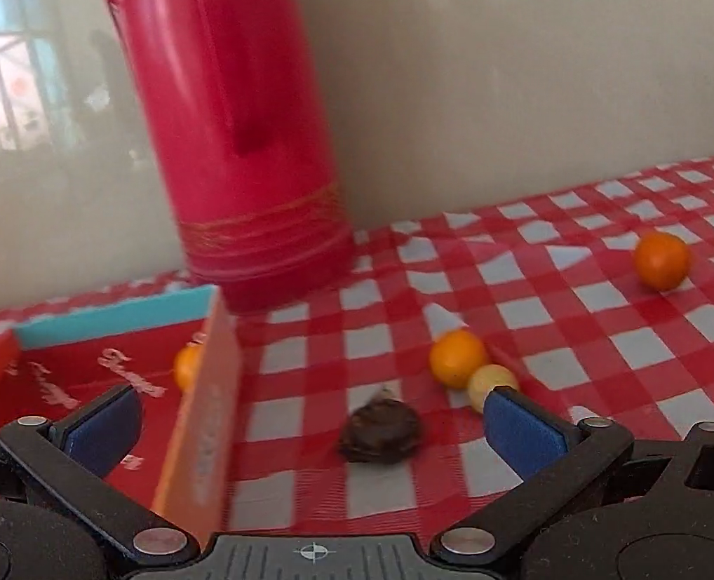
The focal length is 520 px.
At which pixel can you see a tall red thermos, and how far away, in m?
(231, 88), 0.320 m

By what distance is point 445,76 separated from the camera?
486 millimetres

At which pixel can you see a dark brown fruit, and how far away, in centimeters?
[380,432], 23.4 centimeters

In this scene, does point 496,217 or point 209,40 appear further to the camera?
point 496,217

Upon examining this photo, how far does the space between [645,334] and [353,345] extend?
0.19m

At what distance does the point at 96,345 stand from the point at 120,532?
1.013 feet

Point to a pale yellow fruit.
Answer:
(492, 383)

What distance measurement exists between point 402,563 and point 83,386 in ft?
1.14

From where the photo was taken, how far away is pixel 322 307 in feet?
1.29

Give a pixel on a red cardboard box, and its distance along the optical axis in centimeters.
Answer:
[203,411], 23.2 centimeters

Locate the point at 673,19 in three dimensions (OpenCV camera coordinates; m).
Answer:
(0.371, -0.300, 0.462)

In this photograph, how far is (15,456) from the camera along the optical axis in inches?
2.90

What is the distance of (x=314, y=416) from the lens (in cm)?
28.4

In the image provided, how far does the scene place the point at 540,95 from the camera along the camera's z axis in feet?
1.64

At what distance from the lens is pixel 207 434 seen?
0.759 feet

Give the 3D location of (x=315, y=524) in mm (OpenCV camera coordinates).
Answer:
(-16, 103, 214)

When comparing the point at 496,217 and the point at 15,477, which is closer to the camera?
the point at 15,477

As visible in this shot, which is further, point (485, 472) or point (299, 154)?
point (299, 154)

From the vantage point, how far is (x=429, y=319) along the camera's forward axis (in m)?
0.34

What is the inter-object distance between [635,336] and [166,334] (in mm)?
298

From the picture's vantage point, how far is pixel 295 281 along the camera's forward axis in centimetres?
40.2
